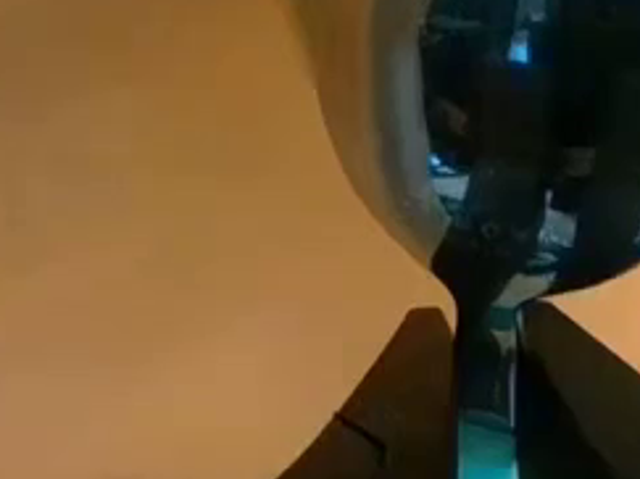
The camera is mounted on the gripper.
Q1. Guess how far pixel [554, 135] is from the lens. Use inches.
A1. Roughly 2.9 in from the viewpoint.

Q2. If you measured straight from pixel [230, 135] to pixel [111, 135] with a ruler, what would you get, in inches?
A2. Estimated: 0.6 in.

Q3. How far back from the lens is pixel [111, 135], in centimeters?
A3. It's roughly 11.6 cm from the lens.

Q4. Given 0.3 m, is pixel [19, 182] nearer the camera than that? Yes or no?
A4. yes

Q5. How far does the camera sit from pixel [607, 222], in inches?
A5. About 3.1 in from the camera.

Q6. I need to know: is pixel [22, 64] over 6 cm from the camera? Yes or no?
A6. yes

